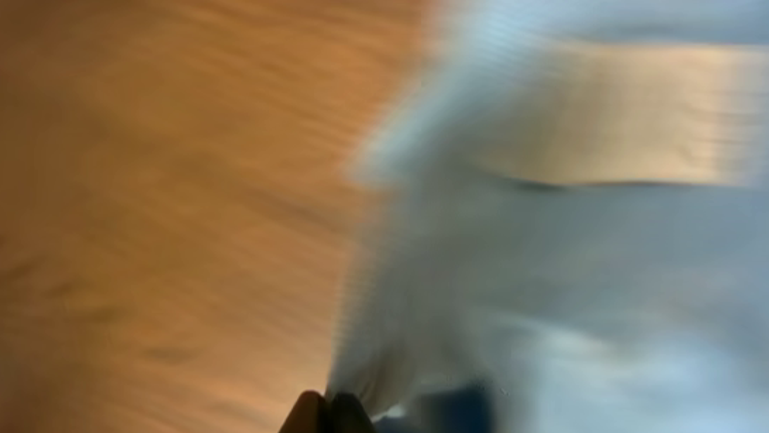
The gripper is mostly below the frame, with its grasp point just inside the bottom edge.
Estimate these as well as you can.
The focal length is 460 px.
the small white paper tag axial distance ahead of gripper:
7 centimetres.
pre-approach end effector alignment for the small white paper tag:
Right: 10 centimetres and up: 5 centimetres.
